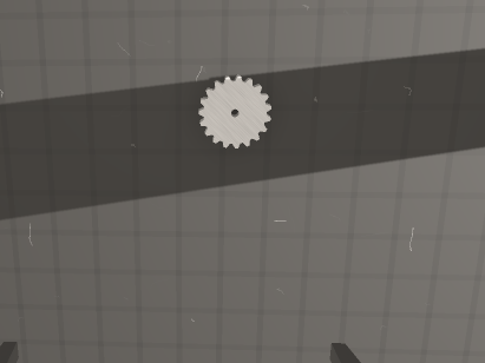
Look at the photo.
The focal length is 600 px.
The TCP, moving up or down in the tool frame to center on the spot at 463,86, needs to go 0.031 m up.
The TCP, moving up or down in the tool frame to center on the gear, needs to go 0.021 m up.
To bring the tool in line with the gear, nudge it right.
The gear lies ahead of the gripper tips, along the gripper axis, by 0.263 m.
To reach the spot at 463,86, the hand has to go right.
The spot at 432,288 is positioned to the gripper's right.
